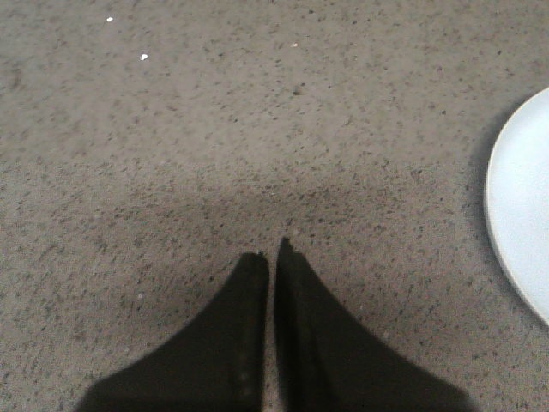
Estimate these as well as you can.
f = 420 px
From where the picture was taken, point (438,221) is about 10 inches away.
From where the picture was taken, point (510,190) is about 10 inches away.
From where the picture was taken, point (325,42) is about 12 inches away.
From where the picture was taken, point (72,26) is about 11 inches away.
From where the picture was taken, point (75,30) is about 11 inches away.
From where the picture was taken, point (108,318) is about 9 inches away.
